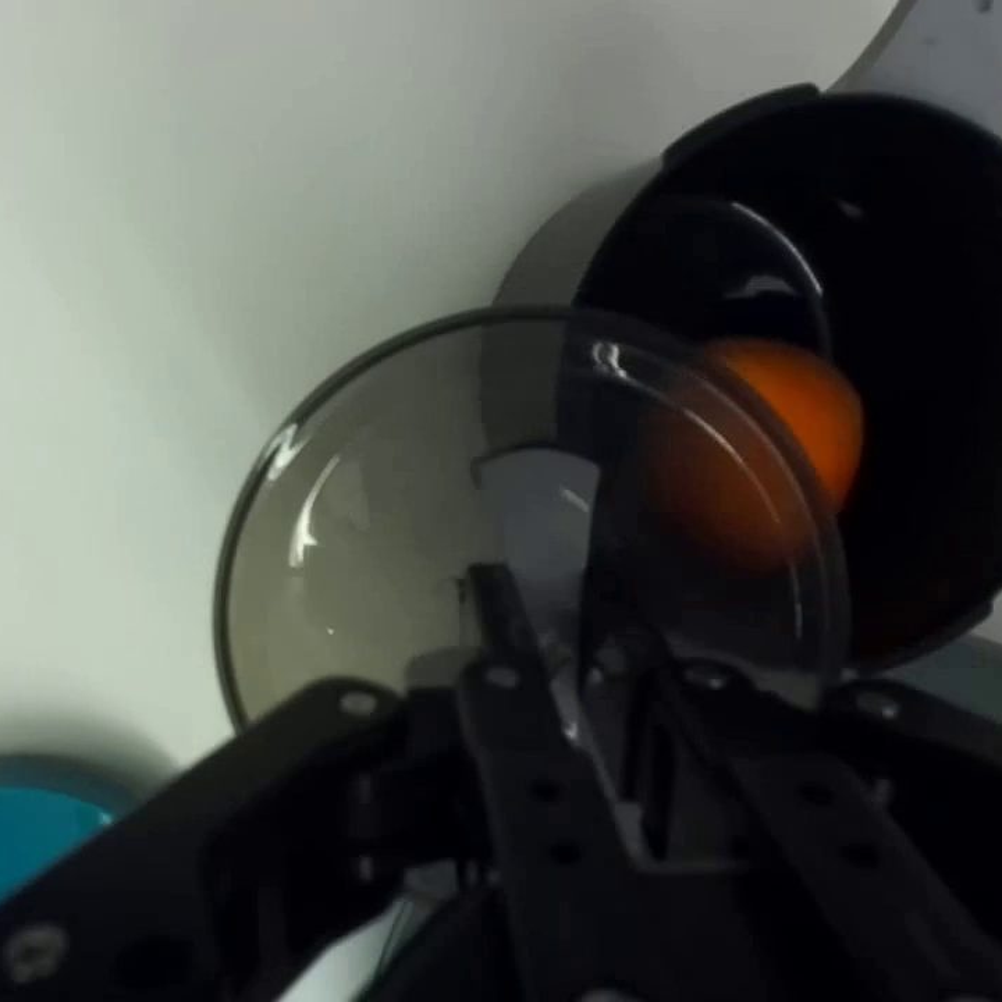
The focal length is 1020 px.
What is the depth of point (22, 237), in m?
0.253
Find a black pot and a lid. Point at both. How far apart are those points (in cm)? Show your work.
Black pot: at (839, 224), depth ≈ 24.6 cm
Lid: at (647, 519), depth ≈ 17.3 cm
Gap in the image plane ≈ 9.7 cm
Depth gap = 24.6 - 17.3 = 7.3 cm
Distance = sqrt(gap in the image plane^2 + depth gap^2) = sqrt(9.7^2 + 7.3^2) = 12.1 cm
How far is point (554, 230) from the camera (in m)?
0.259
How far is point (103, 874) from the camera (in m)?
0.093
